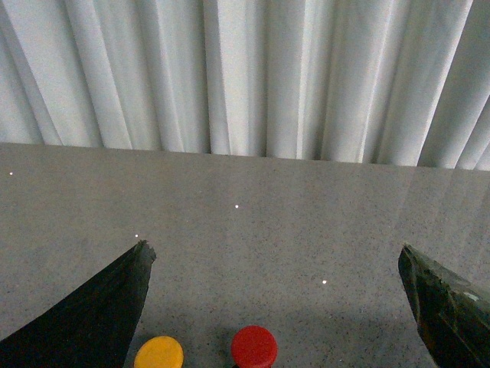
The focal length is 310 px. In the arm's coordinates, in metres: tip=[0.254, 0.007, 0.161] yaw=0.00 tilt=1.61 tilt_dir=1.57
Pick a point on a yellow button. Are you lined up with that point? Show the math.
Yellow button: pixel (158, 355)
Spot straight below the gripper: below the image
Offset right in the image ~ -0.074 m
Offset up in the image ~ 0.073 m
Image right, in the arm's axes = (cos(yaw), sin(yaw)) = (cos(0.00), sin(0.00)) = (1.000, 0.000)
Image up, in the arm's axes = (-sin(yaw), cos(yaw)) = (0.000, 1.000)
Move = offset right * image right + offset up * image up = -0.074 * (1.000, 0.000) + 0.073 * (0.000, 1.000) = (-0.074, 0.073) m
New position = tip + move = (0.254, 0.007) + (-0.074, 0.073) = (0.180, 0.080) m
Distance to move = sqrt((-0.074)**2 + 0.073**2) = 0.104 m
Lined up (within 0.02 m)? 0.104 >= 0.02, so no
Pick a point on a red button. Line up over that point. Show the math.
Red button: pixel (254, 347)
Spot straight below the gripper: below the image
Offset right in the image ~ 0.003 m
Offset up in the image ~ 0.077 m
Image right, in the arm's axes = (cos(yaw), sin(yaw)) = (cos(0.00), sin(0.00)) = (1.000, 0.000)
Image up, in the arm's axes = (-sin(yaw), cos(yaw)) = (0.000, 1.000)
Move = offset right * image right + offset up * image up = 0.003 * (1.000, 0.000) + 0.077 * (0.000, 1.000) = (0.003, 0.077) m
New position = tip + move = (0.254, 0.007) + (0.003, 0.077) = (0.257, 0.084) m
Distance to move = sqrt(0.003**2 + 0.077**2) = 0.077 m
Already lined up (within 0.02 m)? 0.077 >= 0.02, so no
